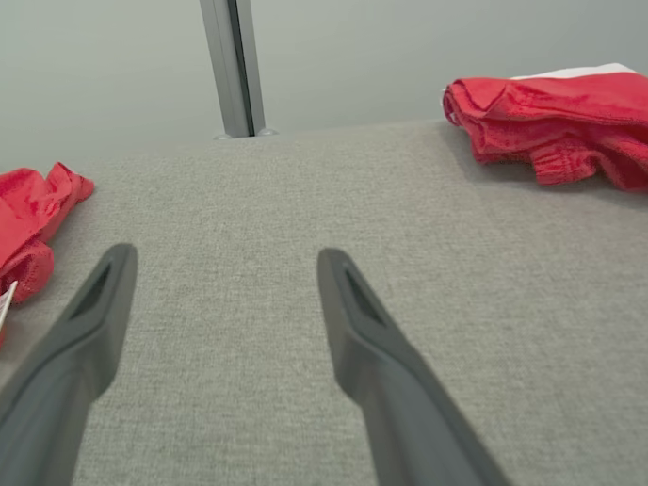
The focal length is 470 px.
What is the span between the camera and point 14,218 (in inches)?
9.29

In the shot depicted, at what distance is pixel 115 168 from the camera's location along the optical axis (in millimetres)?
369

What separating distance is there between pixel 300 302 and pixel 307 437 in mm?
67

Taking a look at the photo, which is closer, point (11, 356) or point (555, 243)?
point (11, 356)

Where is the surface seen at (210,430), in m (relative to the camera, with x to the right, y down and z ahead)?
(-0.043, 0.073, 0.174)

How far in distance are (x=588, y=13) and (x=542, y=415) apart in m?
0.61

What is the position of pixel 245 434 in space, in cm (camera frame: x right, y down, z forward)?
(-3.0, 7.3, 17.3)

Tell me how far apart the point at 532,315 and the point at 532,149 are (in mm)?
114

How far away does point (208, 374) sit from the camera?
0.19m

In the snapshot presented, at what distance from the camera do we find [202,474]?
162mm

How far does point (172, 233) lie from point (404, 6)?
0.49m

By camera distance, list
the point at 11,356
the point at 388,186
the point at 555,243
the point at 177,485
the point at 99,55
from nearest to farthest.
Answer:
the point at 177,485 < the point at 11,356 < the point at 555,243 < the point at 388,186 < the point at 99,55

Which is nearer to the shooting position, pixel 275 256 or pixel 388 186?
pixel 275 256

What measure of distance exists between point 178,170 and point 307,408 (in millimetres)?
239

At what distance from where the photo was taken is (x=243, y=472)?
6.41 inches

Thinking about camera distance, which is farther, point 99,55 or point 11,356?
point 99,55

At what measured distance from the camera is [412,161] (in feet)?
1.11

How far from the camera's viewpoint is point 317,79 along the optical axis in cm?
66.2

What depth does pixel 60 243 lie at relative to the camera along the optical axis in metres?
0.27

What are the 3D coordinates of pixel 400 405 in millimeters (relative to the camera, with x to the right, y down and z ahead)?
(11, 25, 74)

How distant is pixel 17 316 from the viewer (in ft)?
0.72

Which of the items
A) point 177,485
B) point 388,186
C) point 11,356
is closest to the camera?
point 177,485

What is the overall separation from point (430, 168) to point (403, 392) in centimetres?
27.1
